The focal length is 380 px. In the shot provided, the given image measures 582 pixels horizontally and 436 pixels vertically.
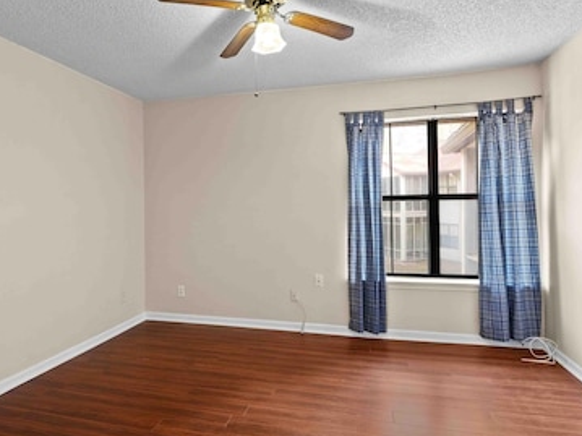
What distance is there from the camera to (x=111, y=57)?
2911 millimetres

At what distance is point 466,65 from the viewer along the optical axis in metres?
3.48

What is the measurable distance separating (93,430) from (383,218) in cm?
303

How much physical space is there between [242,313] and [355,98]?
8.34 feet

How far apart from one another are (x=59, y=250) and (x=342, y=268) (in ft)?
8.68

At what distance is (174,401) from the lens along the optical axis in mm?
2528

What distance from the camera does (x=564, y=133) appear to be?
325 cm

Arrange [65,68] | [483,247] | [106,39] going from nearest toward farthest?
1. [106,39]
2. [65,68]
3. [483,247]

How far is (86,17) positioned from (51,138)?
1153mm

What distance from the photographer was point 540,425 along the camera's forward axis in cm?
242

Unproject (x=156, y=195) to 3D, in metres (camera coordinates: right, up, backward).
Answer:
(-1.58, 0.27, -4.28)

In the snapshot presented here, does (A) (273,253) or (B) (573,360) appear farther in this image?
(A) (273,253)

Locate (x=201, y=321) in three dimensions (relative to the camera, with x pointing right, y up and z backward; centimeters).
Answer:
(-102, -116, -422)

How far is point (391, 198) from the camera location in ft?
13.3

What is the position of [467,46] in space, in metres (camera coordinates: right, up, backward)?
(1.33, 1.32, -3.05)

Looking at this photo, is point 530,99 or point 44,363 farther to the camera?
point 530,99

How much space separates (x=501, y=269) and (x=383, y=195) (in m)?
1.23

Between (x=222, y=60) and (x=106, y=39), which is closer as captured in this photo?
(x=106, y=39)

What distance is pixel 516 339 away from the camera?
364 cm

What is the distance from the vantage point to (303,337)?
3835 mm

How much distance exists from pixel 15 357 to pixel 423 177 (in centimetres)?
390

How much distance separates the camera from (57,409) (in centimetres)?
236

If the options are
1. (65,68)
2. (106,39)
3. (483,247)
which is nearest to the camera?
(106,39)
